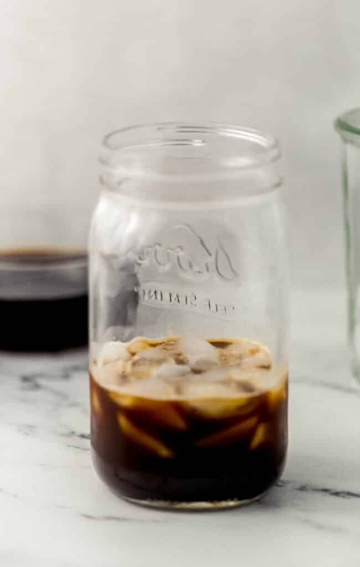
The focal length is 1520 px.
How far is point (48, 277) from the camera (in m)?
0.955
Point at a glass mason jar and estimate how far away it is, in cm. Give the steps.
Pixel: (188, 315)
Edges: (188, 125), (188, 505)
Apparent size = 505 - 125 = 380 px
Physical size ~ 18.4 cm
Distance = focal length * physical size / apparent size = 1520 * 18.4 / 380 = 73.6 cm
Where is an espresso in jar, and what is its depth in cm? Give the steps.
Pixel: (189, 419)
Edges: (92, 412), (286, 426)
Apparent size = sqrt((286 - 92)**2 + (426 - 412)**2) = 195 px
Physical size ~ 9.2 cm
Distance = focal length * physical size / apparent size = 1520 * 9.2 / 195 = 71.7 cm
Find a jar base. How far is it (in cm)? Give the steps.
Pixel: (194, 504)
Edges: (123, 499), (262, 497)
Apparent size = sqrt((262 - 123)**2 + (499 - 497)**2) = 139 px
Physical size ~ 6.6 cm
Distance = focal length * physical size / apparent size = 1520 * 6.6 / 139 = 72.2 cm
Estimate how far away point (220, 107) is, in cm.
98.9
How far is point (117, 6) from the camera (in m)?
0.970
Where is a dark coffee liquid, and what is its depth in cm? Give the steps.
Pixel: (187, 454)
Edges: (92, 444), (284, 454)
Apparent size = sqrt((284 - 92)**2 + (454 - 444)**2) = 192 px
Physical size ~ 9.1 cm
Distance = focal length * physical size / apparent size = 1520 * 9.1 / 192 = 72.0 cm
